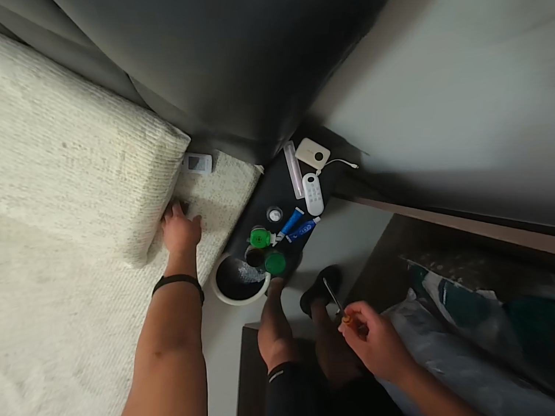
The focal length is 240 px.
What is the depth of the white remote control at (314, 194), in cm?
67.3
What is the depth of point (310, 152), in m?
0.642
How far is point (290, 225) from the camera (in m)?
0.667
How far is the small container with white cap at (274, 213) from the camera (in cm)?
63.9
